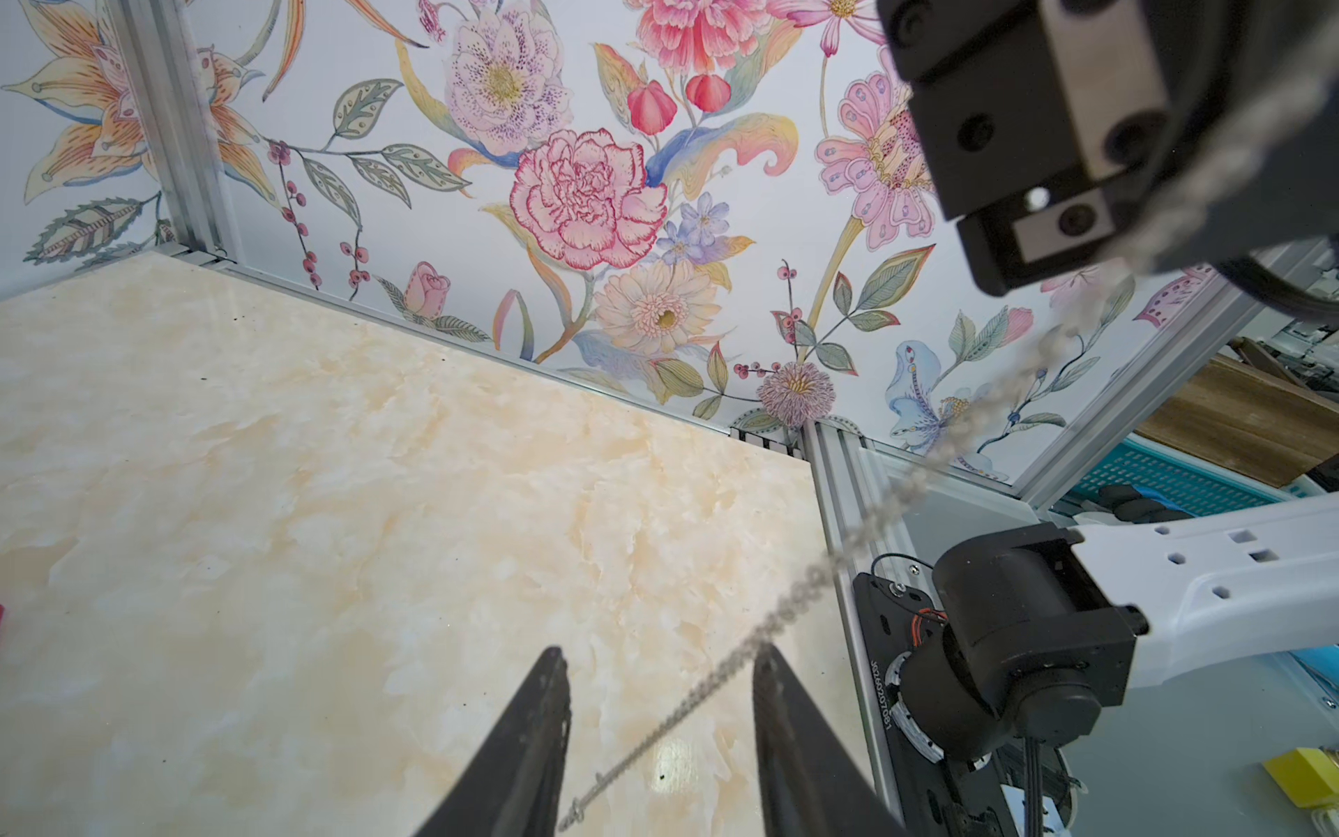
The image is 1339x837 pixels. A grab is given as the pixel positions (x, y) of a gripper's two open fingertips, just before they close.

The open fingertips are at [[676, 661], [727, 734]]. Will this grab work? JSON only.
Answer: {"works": true}

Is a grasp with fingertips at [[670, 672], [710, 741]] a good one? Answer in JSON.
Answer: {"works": true}

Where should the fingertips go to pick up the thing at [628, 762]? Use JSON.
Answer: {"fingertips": [[663, 697], [692, 741]]}

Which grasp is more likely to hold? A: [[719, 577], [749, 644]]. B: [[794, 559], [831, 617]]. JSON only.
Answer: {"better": "B", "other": "finger_hits_object"}

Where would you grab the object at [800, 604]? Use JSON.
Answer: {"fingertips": [[773, 589], [811, 626]]}

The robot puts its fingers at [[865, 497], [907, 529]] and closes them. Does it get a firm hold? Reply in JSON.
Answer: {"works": true}

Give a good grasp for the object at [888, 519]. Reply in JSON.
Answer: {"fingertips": [[872, 495], [909, 525]]}

